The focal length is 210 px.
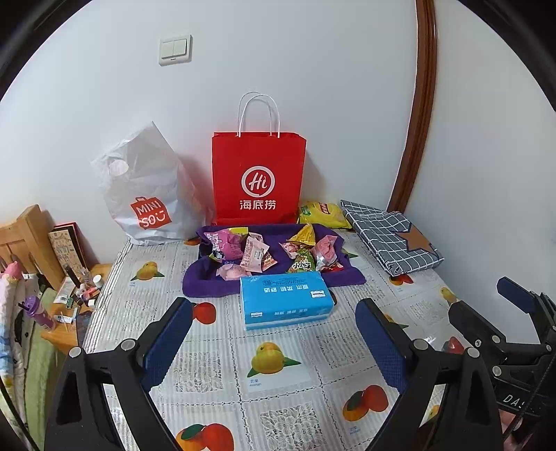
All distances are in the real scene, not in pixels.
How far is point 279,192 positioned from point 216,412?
19.78 inches

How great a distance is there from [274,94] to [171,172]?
0.34 meters

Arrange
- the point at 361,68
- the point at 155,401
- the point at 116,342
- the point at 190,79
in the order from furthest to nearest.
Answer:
the point at 361,68, the point at 190,79, the point at 116,342, the point at 155,401

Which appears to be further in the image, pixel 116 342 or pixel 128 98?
pixel 128 98

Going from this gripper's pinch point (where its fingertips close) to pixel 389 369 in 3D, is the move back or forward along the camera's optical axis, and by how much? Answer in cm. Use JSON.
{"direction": "back", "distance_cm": 6.3}

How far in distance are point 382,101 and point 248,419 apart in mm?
868

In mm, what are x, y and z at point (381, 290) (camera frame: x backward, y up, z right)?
(-444, -116, 249)

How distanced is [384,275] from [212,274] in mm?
415

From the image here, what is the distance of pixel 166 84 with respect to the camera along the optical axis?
394 millimetres

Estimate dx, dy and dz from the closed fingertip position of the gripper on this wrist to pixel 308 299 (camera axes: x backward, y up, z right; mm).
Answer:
(-217, -65, 58)

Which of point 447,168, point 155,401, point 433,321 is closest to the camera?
point 155,401

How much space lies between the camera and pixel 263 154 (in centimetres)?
48.4

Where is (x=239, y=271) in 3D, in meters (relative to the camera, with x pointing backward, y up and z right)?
(-0.415, -0.060, -0.068)

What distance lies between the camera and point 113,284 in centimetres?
38.9

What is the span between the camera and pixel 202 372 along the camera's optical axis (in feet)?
0.89

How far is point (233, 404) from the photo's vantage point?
0.771 feet

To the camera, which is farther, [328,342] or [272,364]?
[328,342]

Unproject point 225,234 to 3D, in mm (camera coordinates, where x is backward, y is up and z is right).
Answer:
(-471, 15, -109)

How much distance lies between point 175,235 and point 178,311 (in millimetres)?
488

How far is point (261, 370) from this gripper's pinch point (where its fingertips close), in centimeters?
22.9

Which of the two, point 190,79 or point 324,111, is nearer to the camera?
point 190,79

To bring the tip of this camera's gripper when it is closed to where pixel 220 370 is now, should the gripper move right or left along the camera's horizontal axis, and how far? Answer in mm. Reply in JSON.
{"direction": "left", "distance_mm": 82}

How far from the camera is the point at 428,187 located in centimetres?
60.4

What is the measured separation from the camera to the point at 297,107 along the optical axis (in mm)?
515

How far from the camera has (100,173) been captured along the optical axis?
366 millimetres

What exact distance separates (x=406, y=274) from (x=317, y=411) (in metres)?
0.43

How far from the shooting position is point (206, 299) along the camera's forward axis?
401 millimetres
